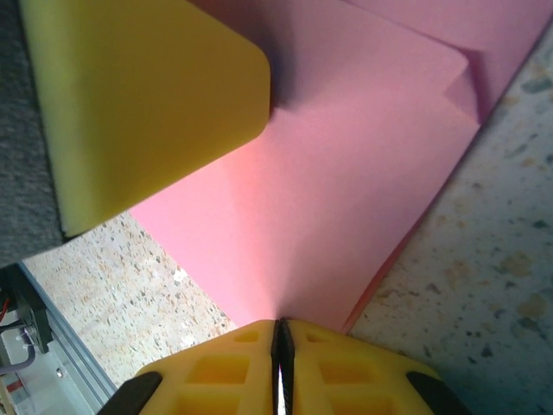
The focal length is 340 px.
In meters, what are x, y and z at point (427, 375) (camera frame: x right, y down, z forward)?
(0.027, 0.030, 0.061)

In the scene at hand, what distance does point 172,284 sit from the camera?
0.130 meters

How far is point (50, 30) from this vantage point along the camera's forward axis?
0.034 meters

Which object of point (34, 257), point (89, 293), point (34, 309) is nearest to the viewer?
point (89, 293)

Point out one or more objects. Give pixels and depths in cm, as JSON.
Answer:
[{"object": "pink paper", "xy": [346, 199], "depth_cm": 6.9}]

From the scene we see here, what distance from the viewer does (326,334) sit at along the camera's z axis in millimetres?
79

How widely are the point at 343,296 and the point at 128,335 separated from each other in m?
0.150

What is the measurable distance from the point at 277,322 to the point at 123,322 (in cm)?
12.7

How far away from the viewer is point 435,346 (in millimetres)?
65

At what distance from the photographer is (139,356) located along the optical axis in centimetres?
18.1

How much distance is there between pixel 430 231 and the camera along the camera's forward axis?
0.060m

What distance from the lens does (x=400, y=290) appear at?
0.067m

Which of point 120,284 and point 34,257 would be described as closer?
point 120,284

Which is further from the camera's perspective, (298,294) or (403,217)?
(298,294)

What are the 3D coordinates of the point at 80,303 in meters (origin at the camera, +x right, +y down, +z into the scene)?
(-0.134, 0.063, 0.228)

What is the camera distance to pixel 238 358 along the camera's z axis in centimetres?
6.9

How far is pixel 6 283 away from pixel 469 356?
0.426m

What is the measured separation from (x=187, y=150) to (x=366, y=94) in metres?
0.033
